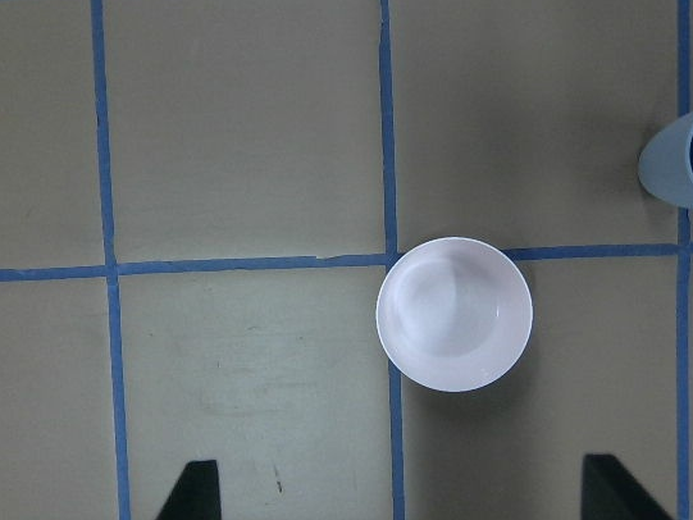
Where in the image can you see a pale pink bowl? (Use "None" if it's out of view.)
(452,314)
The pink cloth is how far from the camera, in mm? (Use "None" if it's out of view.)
None
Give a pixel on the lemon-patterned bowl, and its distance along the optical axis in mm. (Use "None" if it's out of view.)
None
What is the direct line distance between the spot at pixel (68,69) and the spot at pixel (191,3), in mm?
It's about 120 mm.
